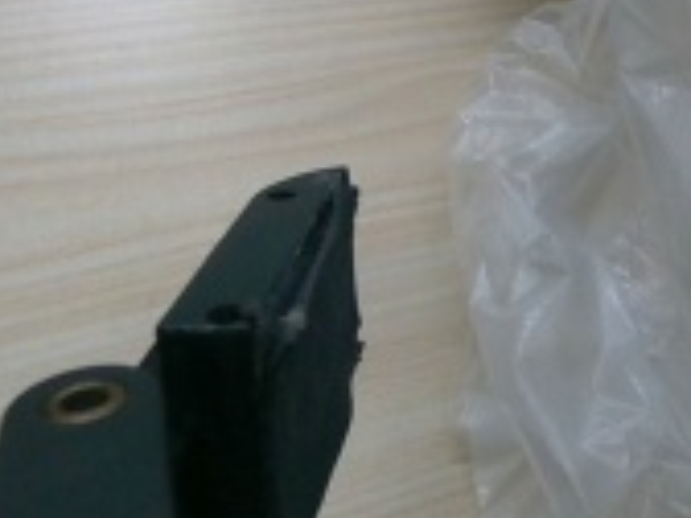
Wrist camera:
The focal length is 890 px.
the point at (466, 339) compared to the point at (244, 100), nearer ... point at (466, 339)
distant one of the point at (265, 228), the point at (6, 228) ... point at (6, 228)
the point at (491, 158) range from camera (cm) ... 21.0
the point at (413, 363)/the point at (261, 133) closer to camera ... point at (413, 363)
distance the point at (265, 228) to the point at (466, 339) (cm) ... 12.1
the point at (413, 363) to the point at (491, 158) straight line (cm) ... 5.2
